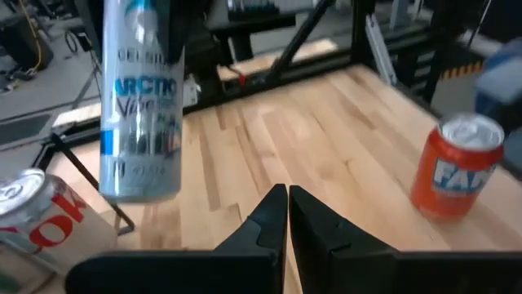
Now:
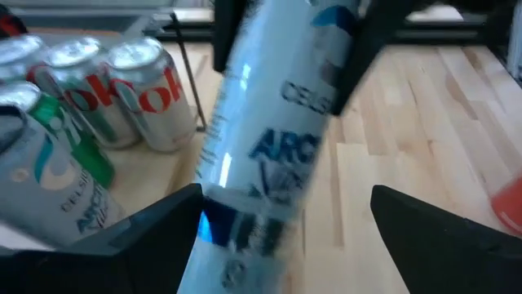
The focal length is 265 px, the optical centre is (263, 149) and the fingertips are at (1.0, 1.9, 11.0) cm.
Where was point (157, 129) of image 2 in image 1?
[65, 257]
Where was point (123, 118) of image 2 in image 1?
[24, 260]
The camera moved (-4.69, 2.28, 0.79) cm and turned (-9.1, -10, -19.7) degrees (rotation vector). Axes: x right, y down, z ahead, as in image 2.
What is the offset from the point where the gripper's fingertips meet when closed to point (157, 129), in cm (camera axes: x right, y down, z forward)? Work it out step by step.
Same point in image 1: (65, 257)
Lens distortion: small
With the camera's turn undone = (65, 257) rotated by (9.1, 10, 19.7) degrees = (119, 148)
Shift in x = 119 - 157 = -38 px
Pixels from centre = 119 - 263 = -144 px
Depth = (focal length * move right - pixels from centre * move ahead) / shift = (265 * (-4.69) - (-144) * 0.79) / (-38) = (-1242.85 - (-113.76)) / (-38) = -1129.09 / (-38) = 29.7 cm
Right of the camera = (x - centre x) * depth / focal length = (157 - 263) * 29.7 / 265 = -11.9 cm
Down from the camera = (y - centre y) * depth / focal length = (129 - 149) * 29.7 / 265 = -2.2 cm
From the fingertips = (right, down, depth) - fingertips = (-11.9, -2.2, 29.7) - (1.0, 1.9, 11.0) = (-12.9, -4.1, 18.7) cm
Is that point where the fingertips would close? no
